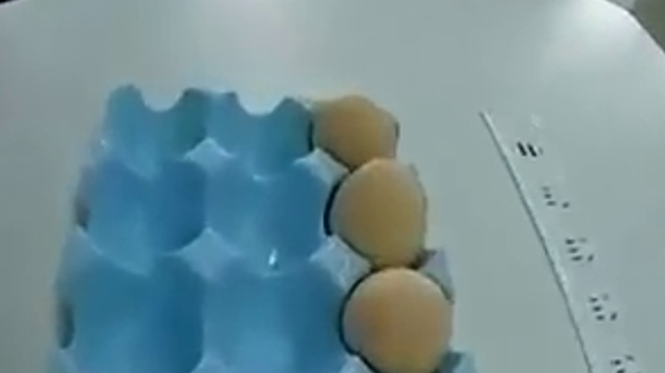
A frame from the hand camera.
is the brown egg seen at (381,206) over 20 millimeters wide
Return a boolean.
true
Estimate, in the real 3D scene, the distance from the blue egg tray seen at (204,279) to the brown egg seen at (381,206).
73 millimeters
